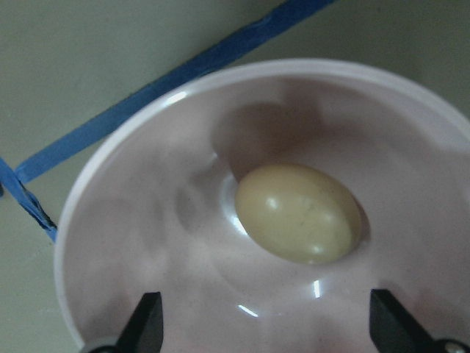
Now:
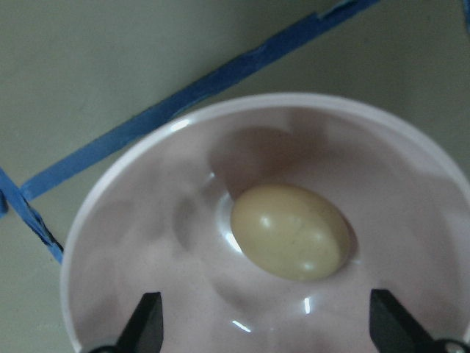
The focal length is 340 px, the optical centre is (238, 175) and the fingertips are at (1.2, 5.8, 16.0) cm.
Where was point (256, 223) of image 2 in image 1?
[262, 205]
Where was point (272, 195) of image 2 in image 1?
[279, 175]
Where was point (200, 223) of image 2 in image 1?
[204, 206]
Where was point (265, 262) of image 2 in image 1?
[272, 244]
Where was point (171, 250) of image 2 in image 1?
[173, 233]
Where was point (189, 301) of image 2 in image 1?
[192, 286]
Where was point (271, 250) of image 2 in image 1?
[279, 232]
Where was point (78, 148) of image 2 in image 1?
[74, 128]
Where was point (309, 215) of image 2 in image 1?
[318, 196]
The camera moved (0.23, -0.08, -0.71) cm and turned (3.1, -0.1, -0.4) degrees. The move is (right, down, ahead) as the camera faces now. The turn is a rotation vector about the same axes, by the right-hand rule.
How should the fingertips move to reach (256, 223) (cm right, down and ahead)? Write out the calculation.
In image 1: (262, 205)
Lens distortion: small
Without the rotation = (262, 205) rotated by (-3.1, 0.1, 0.4) degrees = (262, 224)
Parallax in x = 262 - 256 = 6 px, too small to triangulate
Estimated depth ≈ 15.8 cm
Right of the camera = (x - centre x) * depth / focal length = (256 - 238) * 15.8 / 340 = 0.8 cm
Down from the camera = (y - centre y) * depth / focal length = (223 - 175) * 15.8 / 340 = 2.2 cm
Offset = (right, down, depth) - fingertips = (0.8, 2.2, 15.8) - (1.2, 5.8, 16.0) = (-0.4, -3.6, -0.2) cm
Between the fingers? no
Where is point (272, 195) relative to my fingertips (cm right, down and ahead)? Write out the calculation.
In image 1: (279, 175)
Lens distortion: small
Without the rotation = (279, 175) rotated by (-3.1, 0.1, 0.4) degrees = (280, 194)
Parallax in x = 280 - 272 = 8 px, too small to triangulate
Estimated depth ≈ 16.4 cm
Right of the camera = (x - centre x) * depth / focal length = (272 - 238) * 16.4 / 340 = 1.6 cm
Down from the camera = (y - centre y) * depth / focal length = (195 - 175) * 16.4 / 340 = 1.0 cm
Offset = (right, down, depth) - fingertips = (1.6, 1.0, 16.4) - (1.2, 5.8, 16.0) = (0.4, -4.8, 0.4) cm
Between the fingers? no
